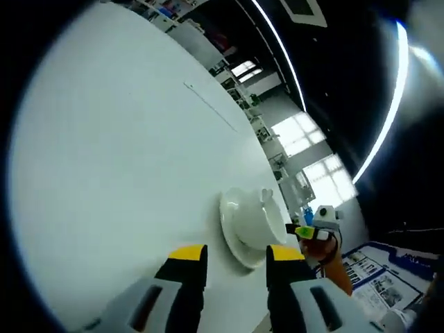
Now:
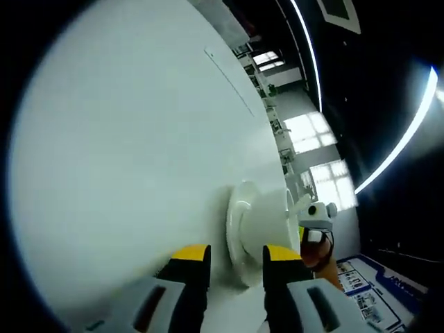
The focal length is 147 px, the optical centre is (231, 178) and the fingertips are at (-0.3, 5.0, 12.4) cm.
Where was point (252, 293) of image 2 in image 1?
[255, 279]
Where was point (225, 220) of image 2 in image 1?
[220, 221]
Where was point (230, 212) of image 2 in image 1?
[222, 214]
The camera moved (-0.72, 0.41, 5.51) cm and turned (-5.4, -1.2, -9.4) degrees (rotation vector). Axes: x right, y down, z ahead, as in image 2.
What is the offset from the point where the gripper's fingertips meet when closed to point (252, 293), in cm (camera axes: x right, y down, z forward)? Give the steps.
Match in image 1: (255, 279)
Lens distortion: too large to triangulate
Depth ≈ 17.4 cm
Right of the camera ≈ 3.3 cm
Down from the camera ≈ 18.0 cm
Offset = (right, down, depth) - fingertips = (3.3, 18.0, 17.4) - (-0.3, 5.0, 12.4) = (3.6, 13.0, 5.0) cm
Between the fingers? no
